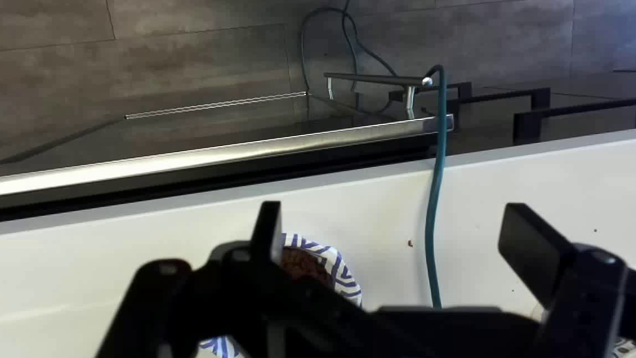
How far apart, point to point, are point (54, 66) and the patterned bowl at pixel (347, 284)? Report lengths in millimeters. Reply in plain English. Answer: Point (54, 66) and the patterned bowl at pixel (347, 284) sit about 1502mm from each other.
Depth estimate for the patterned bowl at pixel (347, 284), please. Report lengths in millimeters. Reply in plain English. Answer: The patterned bowl at pixel (347, 284) lies at roughly 383mm from the camera.
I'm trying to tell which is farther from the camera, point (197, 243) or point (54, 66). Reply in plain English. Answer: Between point (197, 243) and point (54, 66), the object deeper in the scene is point (54, 66).
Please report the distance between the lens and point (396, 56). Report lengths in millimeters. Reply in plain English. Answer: The z-distance from the camera to point (396, 56) is 1594mm.
